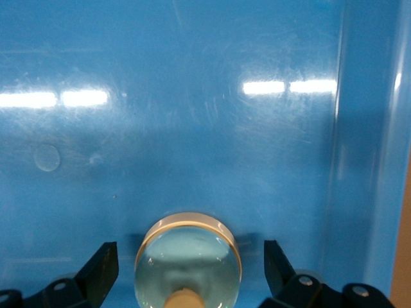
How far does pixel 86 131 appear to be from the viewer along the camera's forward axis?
0.147m

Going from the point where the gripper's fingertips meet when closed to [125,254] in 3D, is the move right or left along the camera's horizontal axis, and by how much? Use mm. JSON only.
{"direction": "left", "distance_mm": 42}

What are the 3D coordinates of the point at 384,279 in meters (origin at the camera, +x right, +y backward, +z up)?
(0.094, -0.130, -0.066)

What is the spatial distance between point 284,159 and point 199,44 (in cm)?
8.3

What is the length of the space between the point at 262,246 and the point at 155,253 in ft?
0.224

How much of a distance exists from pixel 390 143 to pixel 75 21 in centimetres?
17.9

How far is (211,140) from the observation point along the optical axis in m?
0.148

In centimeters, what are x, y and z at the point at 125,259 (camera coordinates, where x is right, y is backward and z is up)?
(-5.3, -15.9, -6.7)

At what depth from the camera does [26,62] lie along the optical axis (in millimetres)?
141

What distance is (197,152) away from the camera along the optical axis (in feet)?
0.490

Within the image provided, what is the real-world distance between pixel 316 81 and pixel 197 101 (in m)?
0.070

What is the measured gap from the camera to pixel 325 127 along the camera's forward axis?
0.147 metres

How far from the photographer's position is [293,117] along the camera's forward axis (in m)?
0.146

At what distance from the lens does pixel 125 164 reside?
15.0 centimetres

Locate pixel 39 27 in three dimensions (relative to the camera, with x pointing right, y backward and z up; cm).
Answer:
(-9.4, -13.9, 7.2)

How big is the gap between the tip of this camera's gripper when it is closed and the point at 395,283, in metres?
0.139

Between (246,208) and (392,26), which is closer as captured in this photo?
(392,26)

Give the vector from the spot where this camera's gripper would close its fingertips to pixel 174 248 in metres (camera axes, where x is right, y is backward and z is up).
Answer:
(-0.006, 0.032, 0.010)

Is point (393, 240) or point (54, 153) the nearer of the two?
point (393, 240)

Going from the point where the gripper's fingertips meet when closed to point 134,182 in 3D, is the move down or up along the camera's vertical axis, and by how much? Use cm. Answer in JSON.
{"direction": "up", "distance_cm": 4.3}

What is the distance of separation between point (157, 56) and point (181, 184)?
76 mm

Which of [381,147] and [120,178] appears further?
[120,178]

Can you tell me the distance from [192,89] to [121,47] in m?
0.047

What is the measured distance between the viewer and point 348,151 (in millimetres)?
140

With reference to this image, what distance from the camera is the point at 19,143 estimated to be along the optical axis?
148 millimetres
